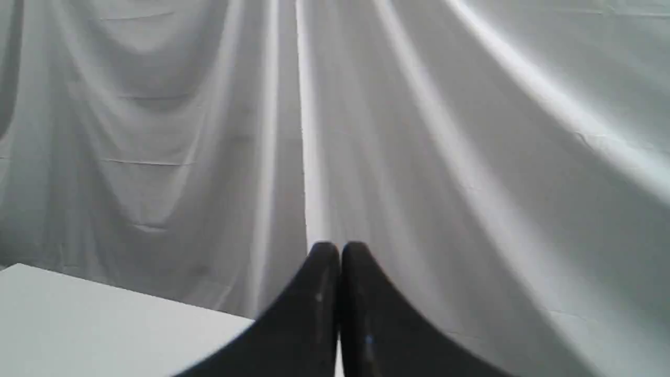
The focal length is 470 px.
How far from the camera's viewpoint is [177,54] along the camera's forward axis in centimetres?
102.7

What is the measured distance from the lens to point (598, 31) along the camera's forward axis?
761mm

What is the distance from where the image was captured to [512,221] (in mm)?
850

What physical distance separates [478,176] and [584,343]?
13.69 inches

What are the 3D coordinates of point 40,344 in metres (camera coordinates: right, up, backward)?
(-0.460, -0.261, -0.729)

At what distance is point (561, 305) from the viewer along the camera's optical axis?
84.3 cm

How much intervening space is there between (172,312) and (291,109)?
17.07 inches

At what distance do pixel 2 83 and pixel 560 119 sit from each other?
129.1cm

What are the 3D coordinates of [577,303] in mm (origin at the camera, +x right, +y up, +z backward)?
(428, -226, -838)

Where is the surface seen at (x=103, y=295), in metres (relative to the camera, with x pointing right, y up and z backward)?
(-0.430, -0.219, -0.870)

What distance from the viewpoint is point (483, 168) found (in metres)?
0.856

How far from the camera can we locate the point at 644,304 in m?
0.816

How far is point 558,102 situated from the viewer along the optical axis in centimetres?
79.5

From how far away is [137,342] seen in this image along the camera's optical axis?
0.737 m

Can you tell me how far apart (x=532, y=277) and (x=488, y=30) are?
1.450 ft

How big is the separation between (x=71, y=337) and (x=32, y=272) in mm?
283

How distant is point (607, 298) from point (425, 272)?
1.040ft

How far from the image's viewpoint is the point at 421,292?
3.093 ft
